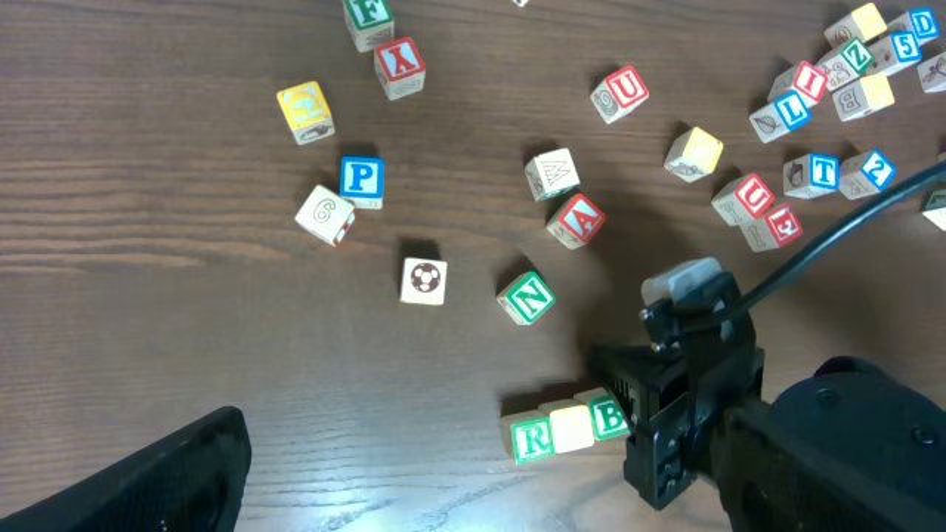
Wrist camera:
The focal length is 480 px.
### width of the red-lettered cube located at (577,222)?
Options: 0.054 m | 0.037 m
0.037 m

